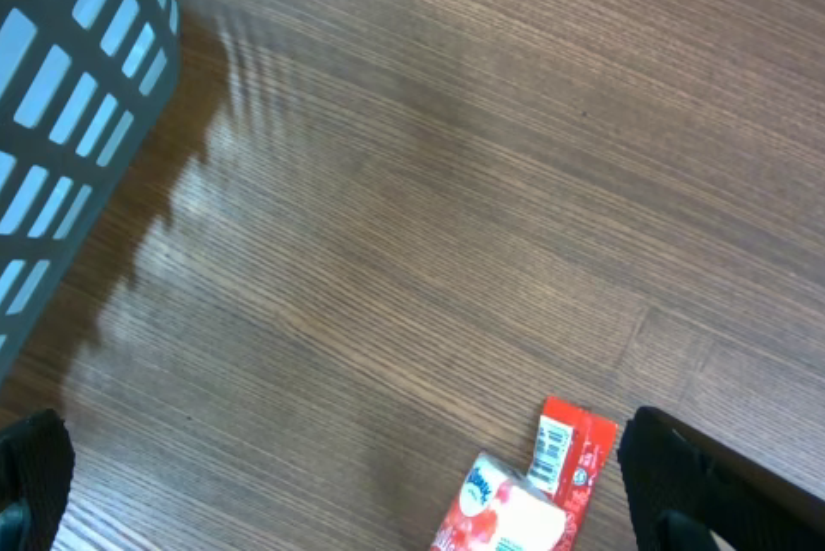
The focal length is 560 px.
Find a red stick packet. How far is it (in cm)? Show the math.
Location: (575, 442)
Endpoints: (532, 464), (592, 488)
Size in pixels = sqrt((592 - 532)^2 + (488 - 464)^2) = 65 px
True size: about 3.1 cm
Depth = focal length * true size / size in pixels = 560 * 3.1 / 65 = 26.7 cm
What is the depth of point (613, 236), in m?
0.286
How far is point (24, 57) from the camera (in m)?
0.156
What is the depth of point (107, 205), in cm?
29.0
